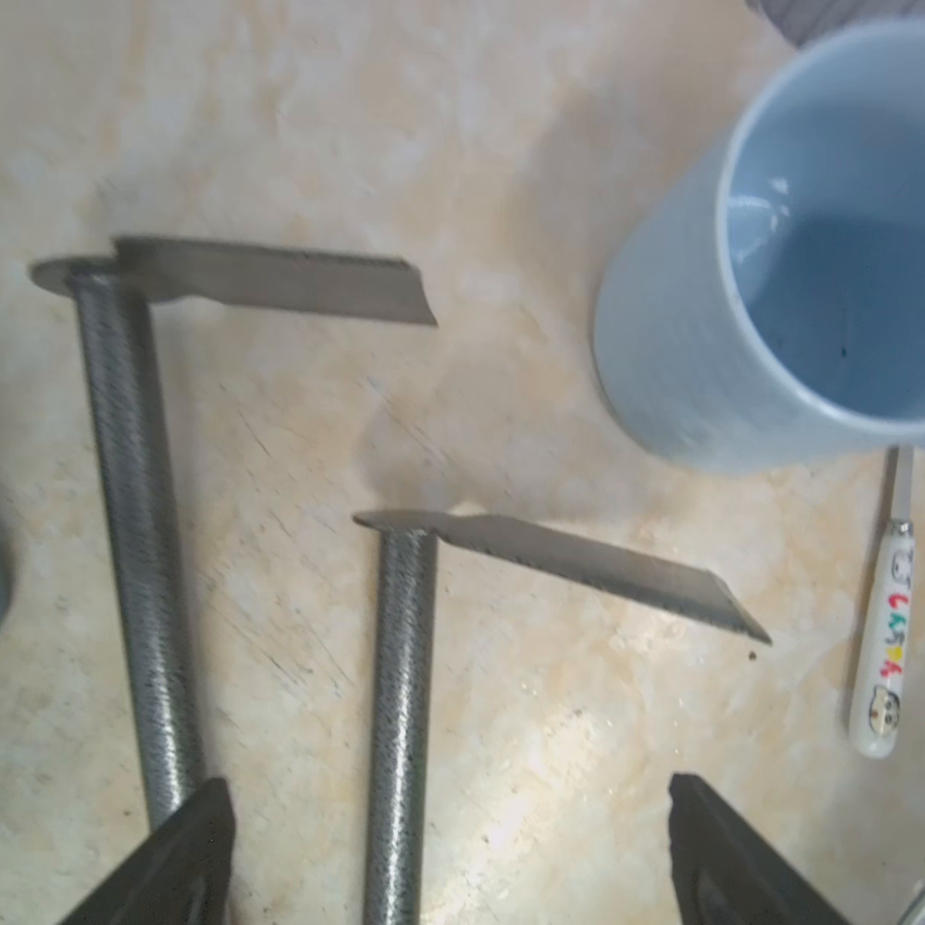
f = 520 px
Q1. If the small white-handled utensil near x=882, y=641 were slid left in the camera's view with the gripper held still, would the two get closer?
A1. Yes.

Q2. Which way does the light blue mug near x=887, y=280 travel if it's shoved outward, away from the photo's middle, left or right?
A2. Right.

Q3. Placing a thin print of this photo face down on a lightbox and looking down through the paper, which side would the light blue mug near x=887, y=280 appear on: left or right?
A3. Left.

